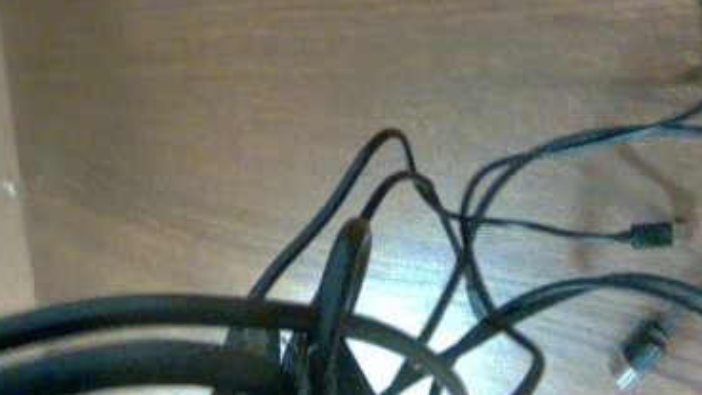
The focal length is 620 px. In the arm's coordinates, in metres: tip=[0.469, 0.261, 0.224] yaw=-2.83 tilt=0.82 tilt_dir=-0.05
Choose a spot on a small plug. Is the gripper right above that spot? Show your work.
Small plug: at (641, 350)
Spot straight below the gripper: (700, 142)
Offset right in the image ≈ -0.014 m
Offset up in the image ≈ -0.098 m
Image right, in the arm's axes = (cos(yaw), sin(yaw)) = (cos(-2.83), sin(-2.83)) = (-0.952, -0.307)
Image up, in the arm's axes = (-sin(yaw), cos(yaw)) = (0.307, -0.952)
Move = offset right × image right + offset up × image up = -0.014 × (-0.952, -0.307) + (-0.098) × (0.307, -0.952) = (-0.017, 0.098) m
Goal = tip + move = (0.469, 0.261) + (-0.017, 0.098) = (0.452, 0.359) m
Length of the move = √((-0.017)² + 0.098²) = 0.099 m
Lined up (within 0.02 m)? 0.099 ≥ 0.02, so no
